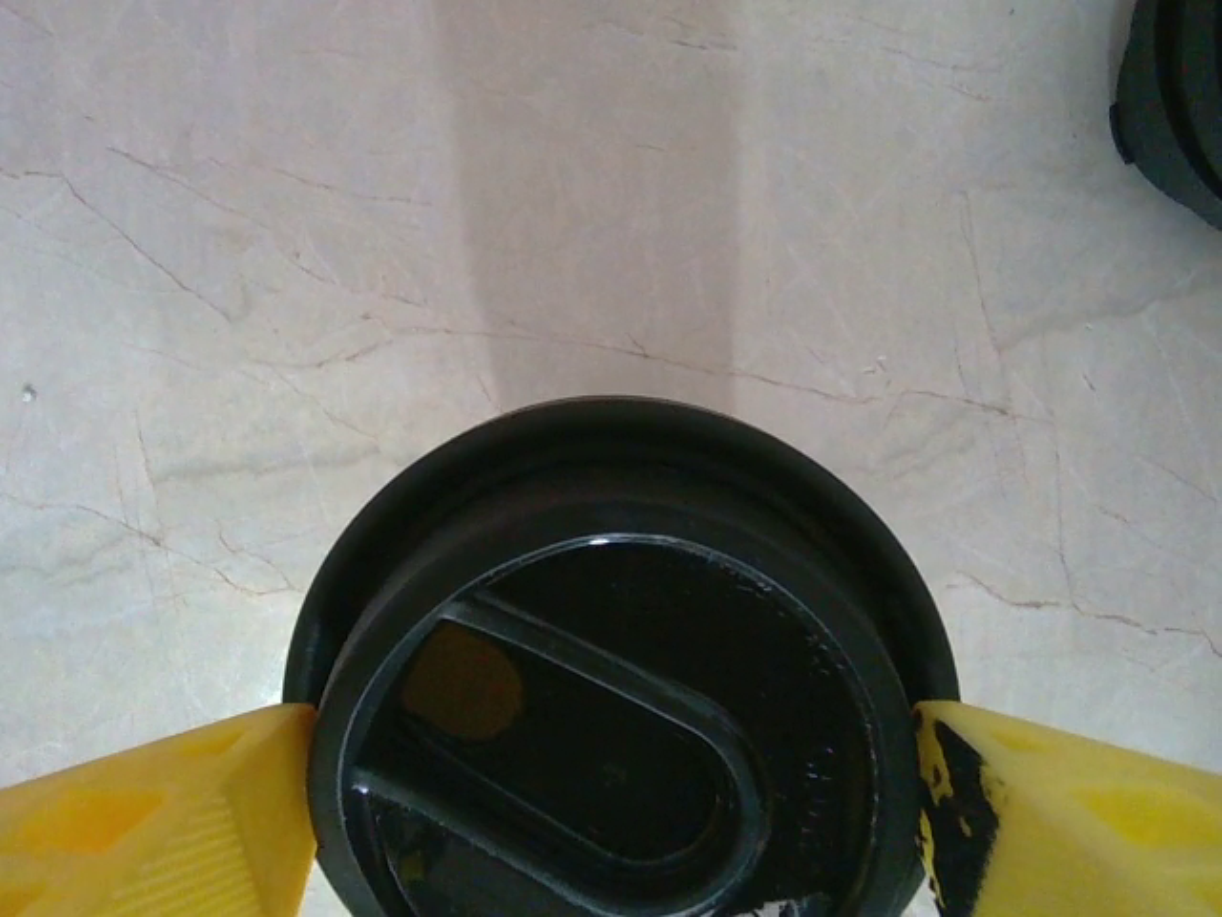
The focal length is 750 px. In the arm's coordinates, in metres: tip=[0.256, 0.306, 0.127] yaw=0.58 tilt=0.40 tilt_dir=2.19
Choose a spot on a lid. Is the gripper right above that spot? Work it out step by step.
Lid: pixel (613, 658)
Going straight down, the gripper lands at: (614, 744)
Error right in the image ≈ 0.000 m
Error up in the image ≈ 0.013 m
Image right, in the arm's axes = (cos(yaw), sin(yaw)) = (cos(0.58), sin(0.58)) = (0.836, 0.548)
Image up, in the arm's axes = (-sin(yaw), cos(yaw)) = (-0.548, 0.836)
Move = error right · image right + error up · image up = 0.000 · (0.836, 0.548) + 0.013 · (-0.548, 0.836) = (-0.007, 0.011) m
Target = tip + move = (0.256, 0.306) + (-0.007, 0.011) = (0.249, 0.317) m
Distance to move = √((-0.007)² + 0.011²) = 0.013 m
Lined up (within 0.02 m)? 0.013 < 0.02, so yes
